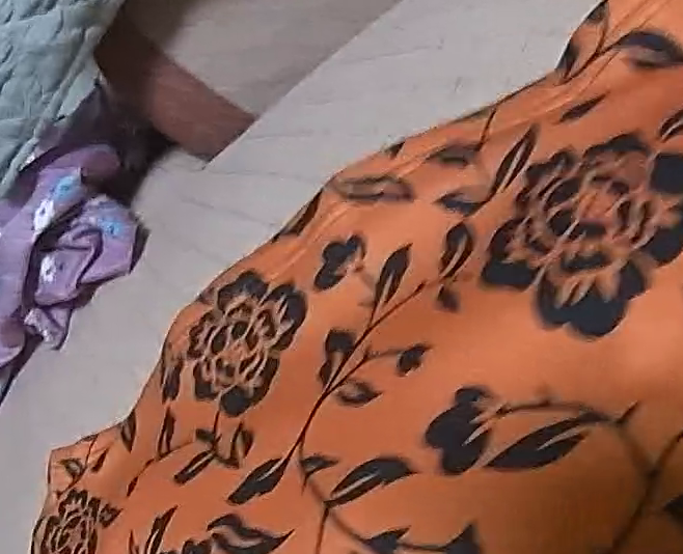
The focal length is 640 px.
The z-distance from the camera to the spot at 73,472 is 38.2 centimetres.
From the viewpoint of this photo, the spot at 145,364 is 43.0 centimetres away.
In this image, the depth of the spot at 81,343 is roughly 55.1 centimetres.
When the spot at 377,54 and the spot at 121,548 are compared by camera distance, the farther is the spot at 377,54.
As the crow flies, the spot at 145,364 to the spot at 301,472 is 25.5 centimetres.
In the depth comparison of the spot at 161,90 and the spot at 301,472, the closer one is the spot at 301,472.
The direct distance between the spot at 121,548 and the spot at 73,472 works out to 14.0 centimetres.
